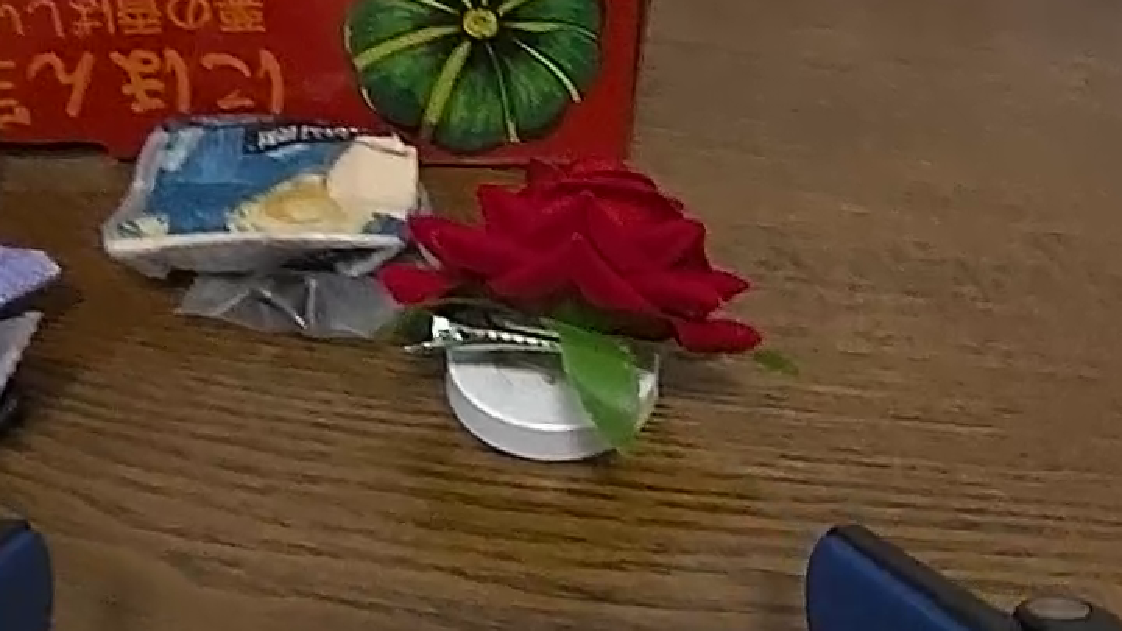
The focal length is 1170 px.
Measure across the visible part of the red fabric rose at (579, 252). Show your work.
True size ≈ 2.8 cm
Endpoints: (570, 313), (595, 159)
Apparent size = sqrt((595 - 570)^2 + (313 - 159)^2) = 156 px
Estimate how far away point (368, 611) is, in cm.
18.9
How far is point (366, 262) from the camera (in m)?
0.24
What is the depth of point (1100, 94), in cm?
31.9
